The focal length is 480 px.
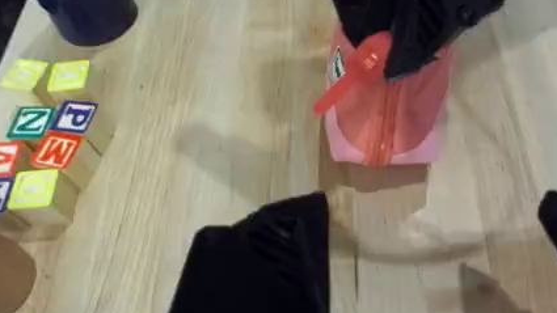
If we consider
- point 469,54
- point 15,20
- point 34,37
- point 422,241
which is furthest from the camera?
point 15,20

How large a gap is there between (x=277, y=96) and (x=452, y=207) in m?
0.171

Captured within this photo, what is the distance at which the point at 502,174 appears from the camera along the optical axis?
34.2 cm

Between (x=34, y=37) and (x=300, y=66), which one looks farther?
(x=34, y=37)

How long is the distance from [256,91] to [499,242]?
22.9 centimetres

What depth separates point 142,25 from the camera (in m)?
0.475

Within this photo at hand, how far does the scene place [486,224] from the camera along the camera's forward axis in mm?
323

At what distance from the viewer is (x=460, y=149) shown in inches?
14.10

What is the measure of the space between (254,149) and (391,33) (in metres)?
0.174

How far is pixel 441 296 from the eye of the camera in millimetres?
302

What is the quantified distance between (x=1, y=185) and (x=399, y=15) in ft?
0.977

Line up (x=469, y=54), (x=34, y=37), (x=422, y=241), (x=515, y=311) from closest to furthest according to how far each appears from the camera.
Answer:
(x=515, y=311) < (x=422, y=241) < (x=469, y=54) < (x=34, y=37)

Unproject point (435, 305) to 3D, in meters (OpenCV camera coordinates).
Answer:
(0.102, 0.097, 0.299)

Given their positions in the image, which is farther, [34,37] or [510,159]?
[34,37]

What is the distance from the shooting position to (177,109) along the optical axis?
0.414 metres

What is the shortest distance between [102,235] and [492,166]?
0.292 meters

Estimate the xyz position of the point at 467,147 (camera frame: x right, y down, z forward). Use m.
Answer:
(0.146, -0.007, 0.358)

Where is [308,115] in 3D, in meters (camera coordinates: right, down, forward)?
(0.025, -0.033, 0.393)

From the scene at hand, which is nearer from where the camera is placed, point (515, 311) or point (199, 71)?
point (515, 311)

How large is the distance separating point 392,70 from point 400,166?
0.137 metres

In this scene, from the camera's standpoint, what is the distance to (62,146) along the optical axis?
0.370 m

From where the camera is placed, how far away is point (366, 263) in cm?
32.0

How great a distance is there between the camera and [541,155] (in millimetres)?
346
